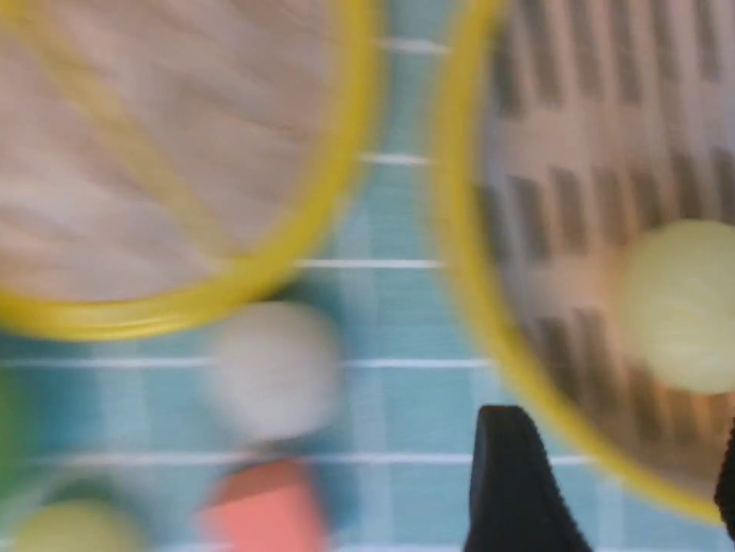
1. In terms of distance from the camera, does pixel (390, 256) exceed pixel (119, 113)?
yes
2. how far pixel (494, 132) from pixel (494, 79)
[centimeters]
1.9
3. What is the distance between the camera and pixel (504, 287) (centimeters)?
25.9
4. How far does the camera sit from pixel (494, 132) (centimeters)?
25.4
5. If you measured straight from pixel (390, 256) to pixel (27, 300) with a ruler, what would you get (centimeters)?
14.2
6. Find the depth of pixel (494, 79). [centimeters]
25.3
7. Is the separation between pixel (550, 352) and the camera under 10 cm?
no
